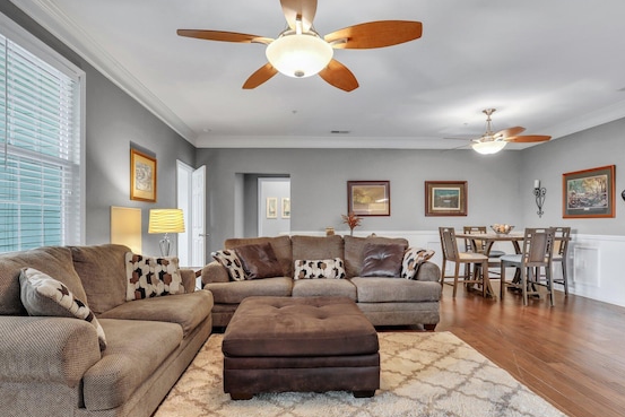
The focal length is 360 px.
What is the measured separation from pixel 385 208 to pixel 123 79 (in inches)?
181

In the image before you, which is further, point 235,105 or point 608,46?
point 235,105

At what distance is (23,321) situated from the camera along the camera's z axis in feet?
4.87

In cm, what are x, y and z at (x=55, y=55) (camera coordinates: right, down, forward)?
(-189, -112, 266)

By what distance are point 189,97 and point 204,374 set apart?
3214mm

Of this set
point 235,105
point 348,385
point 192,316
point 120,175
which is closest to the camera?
point 348,385

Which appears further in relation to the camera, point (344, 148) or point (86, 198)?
point (344, 148)

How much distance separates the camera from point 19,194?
7.81 feet

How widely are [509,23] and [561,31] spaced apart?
48 cm

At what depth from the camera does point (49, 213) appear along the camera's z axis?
2.66 meters

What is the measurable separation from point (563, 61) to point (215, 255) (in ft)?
12.7

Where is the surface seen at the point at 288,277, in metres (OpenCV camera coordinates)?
(-0.28, 0.79, 4.13)

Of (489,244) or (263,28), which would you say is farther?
(489,244)

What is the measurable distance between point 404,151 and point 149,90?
4399mm

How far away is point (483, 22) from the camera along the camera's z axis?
9.09 feet

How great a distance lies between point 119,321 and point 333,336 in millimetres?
1335

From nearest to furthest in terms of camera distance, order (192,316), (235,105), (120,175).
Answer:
1. (192,316)
2. (120,175)
3. (235,105)

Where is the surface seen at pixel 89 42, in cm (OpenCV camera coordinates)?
(-182, -135, 295)

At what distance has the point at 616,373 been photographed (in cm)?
257

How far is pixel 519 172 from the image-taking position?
270 inches

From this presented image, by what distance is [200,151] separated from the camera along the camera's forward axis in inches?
254

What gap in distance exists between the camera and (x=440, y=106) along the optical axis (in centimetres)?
480

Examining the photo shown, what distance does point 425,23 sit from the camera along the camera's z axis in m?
2.77
